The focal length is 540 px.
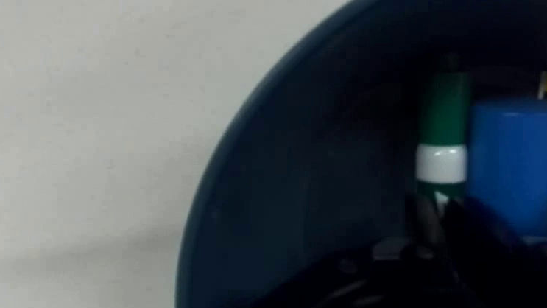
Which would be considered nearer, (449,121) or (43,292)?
(449,121)

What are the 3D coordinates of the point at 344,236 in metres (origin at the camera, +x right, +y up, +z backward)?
(0.024, -0.028, -0.182)

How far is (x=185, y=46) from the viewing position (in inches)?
6.80

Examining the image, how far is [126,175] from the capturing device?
0.18 metres

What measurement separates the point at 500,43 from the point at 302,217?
8.2 centimetres

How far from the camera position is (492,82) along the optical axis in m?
0.16

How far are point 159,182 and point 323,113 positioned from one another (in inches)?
2.42

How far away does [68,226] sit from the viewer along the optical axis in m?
0.19

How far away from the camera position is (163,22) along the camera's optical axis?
0.561 ft

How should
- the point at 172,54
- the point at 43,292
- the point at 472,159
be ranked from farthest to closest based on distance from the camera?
the point at 43,292, the point at 172,54, the point at 472,159

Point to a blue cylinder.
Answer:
[515, 159]

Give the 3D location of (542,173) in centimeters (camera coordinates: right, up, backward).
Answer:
(7.4, -0.5, -14.1)

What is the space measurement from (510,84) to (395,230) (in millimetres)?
61

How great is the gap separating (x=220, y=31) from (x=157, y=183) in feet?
0.18

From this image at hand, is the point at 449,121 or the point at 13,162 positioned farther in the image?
the point at 13,162

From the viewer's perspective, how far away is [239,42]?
0.17m

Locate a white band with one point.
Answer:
[442,164]

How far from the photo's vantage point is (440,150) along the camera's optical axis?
0.15 metres

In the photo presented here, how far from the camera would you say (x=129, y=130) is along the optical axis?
181 mm
